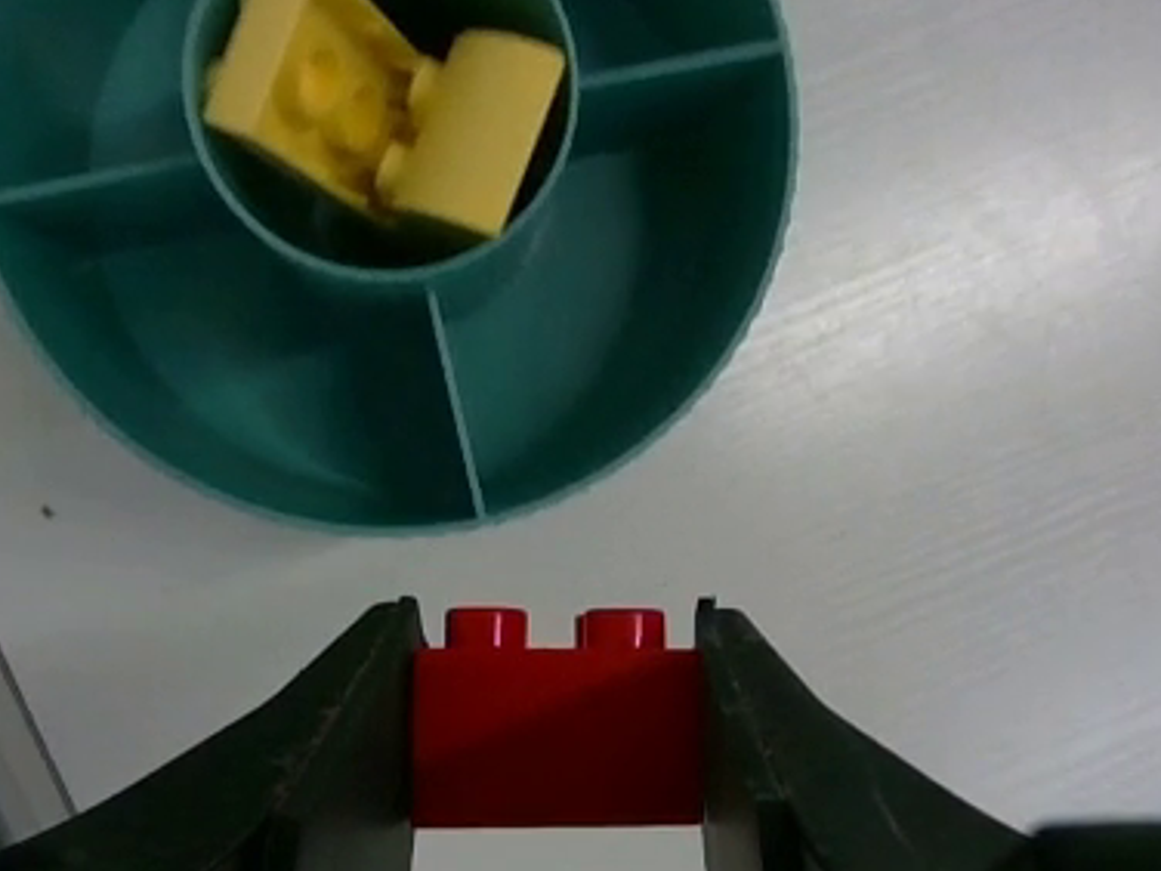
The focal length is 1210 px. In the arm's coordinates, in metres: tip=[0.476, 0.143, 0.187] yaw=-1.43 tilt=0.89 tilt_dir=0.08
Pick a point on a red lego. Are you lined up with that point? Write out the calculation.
Red lego: pixel (532, 736)
Spot straight below the gripper: (562, 639)
Gap right in the picture ~ -0.003 m
Gap up in the picture ~ -0.008 m
Picture right, in the arm's axes = (cos(yaw), sin(yaw)) = (cos(-1.43), sin(-1.43)) = (0.140, -0.990)
Picture up, in the arm's axes = (-sin(yaw), cos(yaw)) = (0.990, 0.140)
Move = gap right * picture right + gap up * picture up = -0.003 * (0.140, -0.990) + (-0.008) * (0.990, 0.140) = (-0.008, 0.002) m
Target = tip + move = (0.476, 0.143) + (-0.008, 0.002) = (0.468, 0.145) m
Distance to move = sqrt((-0.008)**2 + 0.002**2) = 0.008 m
Lined up (within 0.02 m)? 0.008 < 0.02, so yes
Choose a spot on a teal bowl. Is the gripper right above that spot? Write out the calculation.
Teal bowl: pixel (328, 378)
Spot straight below the gripper: (562, 639)
Gap right in the picture ~ -0.048 m
Gap up in the picture ~ 0.047 m
Picture right, in the arm's axes = (cos(yaw), sin(yaw)) = (cos(-1.43), sin(-1.43)) = (0.140, -0.990)
Picture up, in the arm's axes = (-sin(yaw), cos(yaw)) = (0.990, 0.140)
Move = gap right * picture right + gap up * picture up = -0.048 * (0.140, -0.990) + 0.047 * (0.990, 0.140) = (0.040, 0.054) m
Target = tip + move = (0.476, 0.143) + (0.040, 0.054) = (0.516, 0.197) m
Distance to move = sqrt(0.040**2 + 0.054**2) = 0.067 m
Lined up (within 0.02 m)? 0.067 >= 0.02, so no
